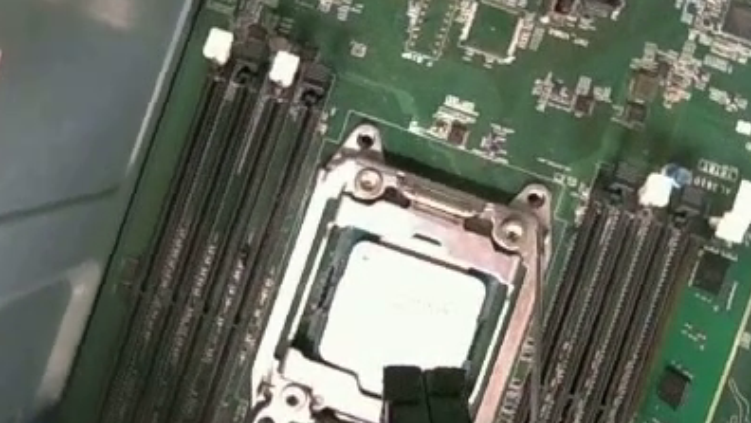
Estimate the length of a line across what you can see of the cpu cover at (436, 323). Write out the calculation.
True size ≈ 7.7 cm
Endpoints: (284, 271), (521, 352)
Apparent size = √((521 − 284)² + (352 − 271)²) = 250 px
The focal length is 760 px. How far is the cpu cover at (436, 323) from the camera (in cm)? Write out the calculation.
Distance = focal length × true size / apparent size = 760 × 7.7 / 250 = 23.4 cm
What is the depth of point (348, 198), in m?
0.23
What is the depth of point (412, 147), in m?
0.23
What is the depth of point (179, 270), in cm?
23.0
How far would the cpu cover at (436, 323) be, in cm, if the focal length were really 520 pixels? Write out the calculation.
Distance = focal length × true size / apparent size = 520 × 7.7 / 250 = 16.0 cm
